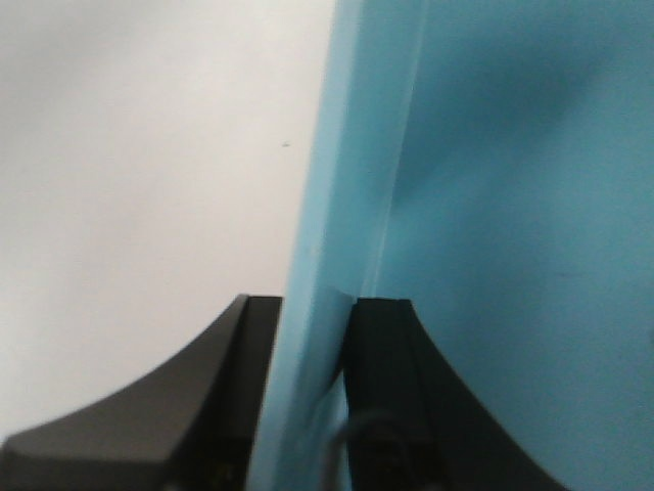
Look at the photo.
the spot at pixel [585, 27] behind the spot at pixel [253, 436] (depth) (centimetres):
10.2
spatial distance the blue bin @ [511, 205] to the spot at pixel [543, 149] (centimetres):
2.1
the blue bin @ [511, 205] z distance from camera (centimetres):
16.5
